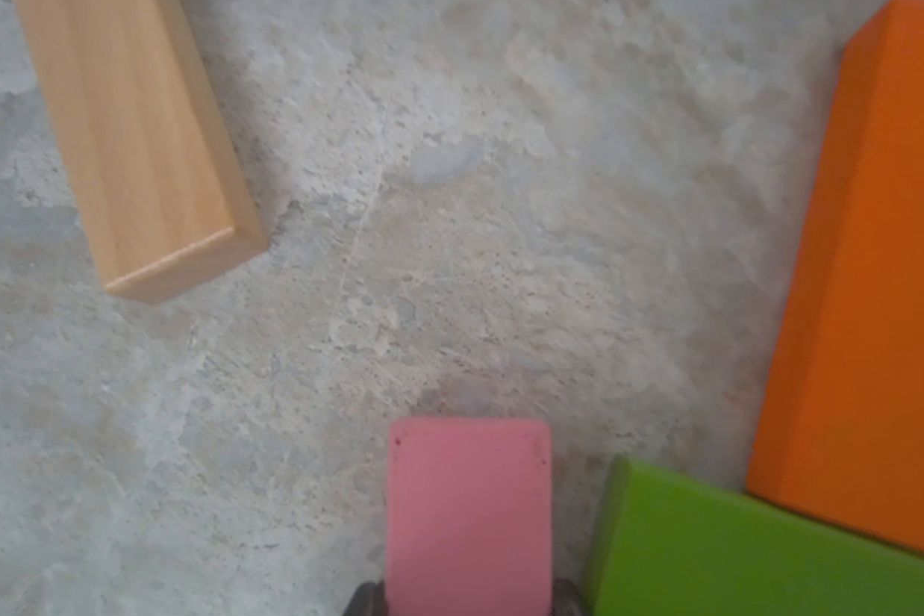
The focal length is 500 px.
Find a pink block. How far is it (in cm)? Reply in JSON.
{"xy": [468, 540], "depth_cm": 8.5}
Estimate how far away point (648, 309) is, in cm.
10.4
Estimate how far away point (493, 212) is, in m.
0.109
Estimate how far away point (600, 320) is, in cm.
10.4
